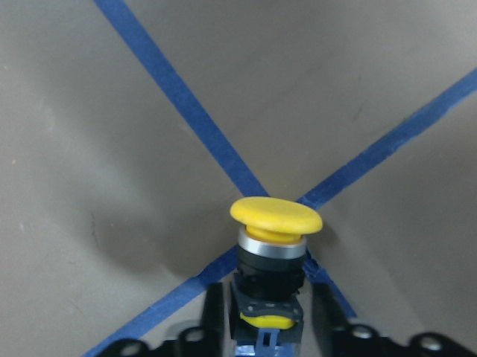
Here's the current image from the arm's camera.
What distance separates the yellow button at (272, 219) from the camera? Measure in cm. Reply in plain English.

The camera is separated from the yellow button at (272, 219) by 13.7 cm.

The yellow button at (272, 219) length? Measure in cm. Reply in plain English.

The estimate for the length of the yellow button at (272, 219) is 3.8 cm.

